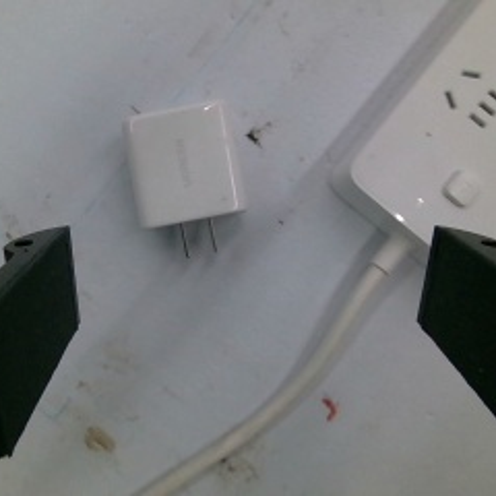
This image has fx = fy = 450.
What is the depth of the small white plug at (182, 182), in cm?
18.9
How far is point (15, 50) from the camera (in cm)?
21.5
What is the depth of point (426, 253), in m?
0.20
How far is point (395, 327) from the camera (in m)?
0.21
